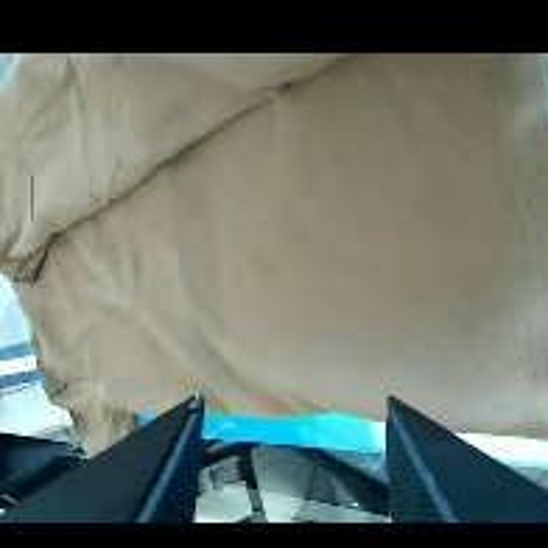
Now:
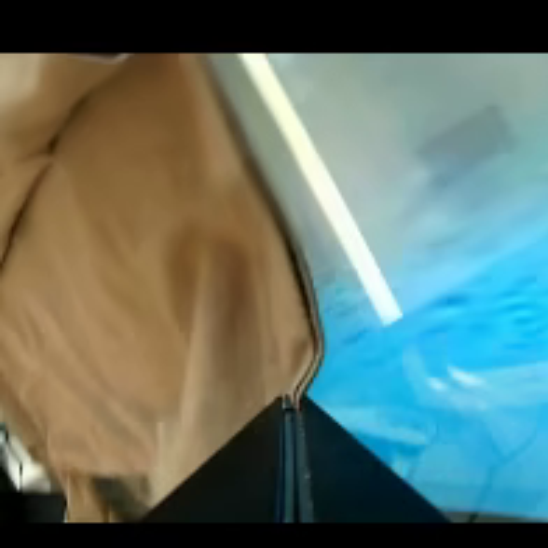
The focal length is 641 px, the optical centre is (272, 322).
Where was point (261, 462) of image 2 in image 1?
on the gripper
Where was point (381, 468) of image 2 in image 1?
on the gripper
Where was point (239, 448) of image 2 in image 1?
on the gripper
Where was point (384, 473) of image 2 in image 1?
on the gripper
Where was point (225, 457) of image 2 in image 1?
on the gripper
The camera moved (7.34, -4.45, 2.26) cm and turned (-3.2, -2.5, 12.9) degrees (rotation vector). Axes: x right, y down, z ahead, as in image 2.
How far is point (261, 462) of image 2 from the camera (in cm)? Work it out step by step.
Same point in image 1: it moves with the camera, so can't triangulate
Depth ≈ 14.7 cm
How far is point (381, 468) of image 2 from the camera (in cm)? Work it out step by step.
Same point in image 1: it moves with the camera, so can't triangulate
Depth ≈ 14.8 cm
